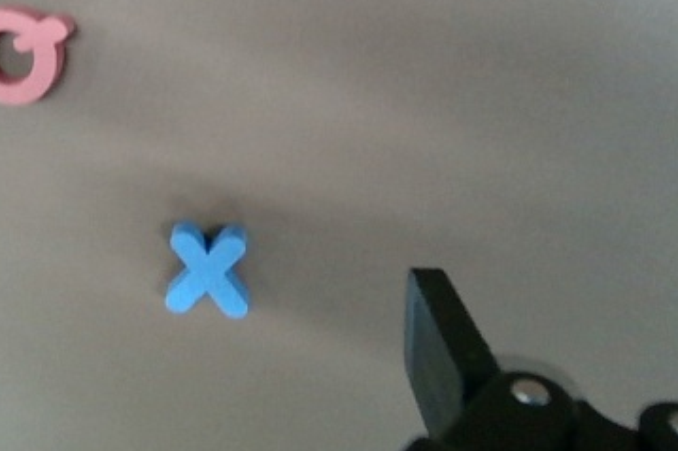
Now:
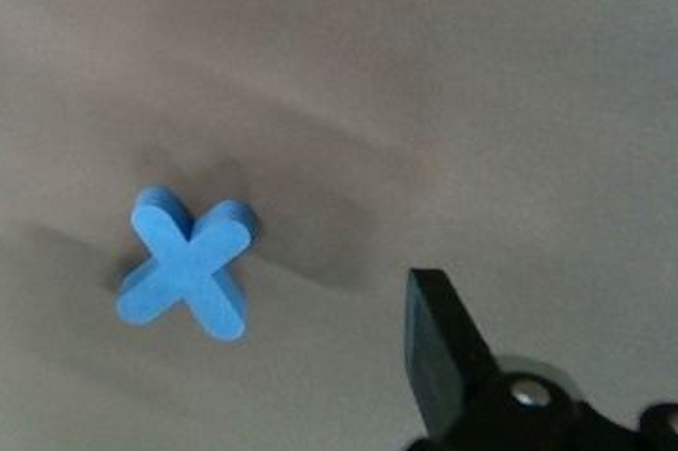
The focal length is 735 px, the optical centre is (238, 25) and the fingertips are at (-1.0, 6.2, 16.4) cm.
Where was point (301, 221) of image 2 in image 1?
[296, 234]
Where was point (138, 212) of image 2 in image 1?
[174, 238]
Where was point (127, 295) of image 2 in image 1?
[171, 293]
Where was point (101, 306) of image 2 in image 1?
[154, 304]
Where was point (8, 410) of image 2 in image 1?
[72, 377]
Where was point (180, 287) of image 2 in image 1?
[204, 285]
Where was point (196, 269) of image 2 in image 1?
[213, 272]
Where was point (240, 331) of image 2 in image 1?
[245, 311]
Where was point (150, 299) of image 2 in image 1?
[185, 294]
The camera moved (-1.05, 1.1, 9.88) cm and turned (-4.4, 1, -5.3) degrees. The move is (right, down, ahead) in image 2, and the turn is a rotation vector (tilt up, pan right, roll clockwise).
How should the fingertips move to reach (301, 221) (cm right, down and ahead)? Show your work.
In image 1: (296, 234)
Lens distortion: small
Without the rotation = (296, 234) rotated by (4.4, -1, 5.3) degrees = (266, 178)
Shift in y = 178 - 221 = -43 px
Pixels from centre = 178 - 25 = 153 px
Depth = (focal length * move down - pixels from centre * move ahead) / shift = (735 * 1.1 - 153 * 9.88) / (-43) = (808.5 - 1511.64) / (-43) = -703.14 / (-43) = 16.4 cm
Right of the camera = (x - centre x) * depth / focal length = (301 - 238) * 16.4 / 735 = 1.4 cm
Down from the camera = (y - centre y) * depth / focal length = (221 - 25) * 16.4 / 735 = 4.4 cm
Offset = (right, down, depth) - fingertips = (1.4, 4.4, 16.4) - (-1.0, 6.2, 16.4) = (2.4, -1.8, 0.0) cm
Is that point where the fingertips would close? maybe
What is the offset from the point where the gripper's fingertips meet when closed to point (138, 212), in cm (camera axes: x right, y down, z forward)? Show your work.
In image 1: (174, 238)
Lens distortion: small
Without the rotation = (174, 238) rotated by (4.4, -1, 5.3) degrees = (146, 171)
Shift in y = 171 - 212 = -41 px
Pixels from centre = 171 - 25 = 146 px
Depth = (focal length * move down - pixels from centre * move ahead) / shift = (735 * 1.1 - 146 * 9.88) / (-41) = (808.5 - 1442.48) / (-41) = -633.98 / (-41) = 15.5 cm
Right of the camera = (x - centre x) * depth / focal length = (138 - 238) * 15.5 / 735 = -2.1 cm
Down from the camera = (y - centre y) * depth / focal length = (212 - 25) * 15.5 / 735 = 3.9 cm
Offset = (right, down, depth) - fingertips = (-2.1, 3.9, 15.5) - (-1.0, 6.2, 16.4) = (-1.1, -2.3, -0.9) cm
Is that point where the fingertips would close? no
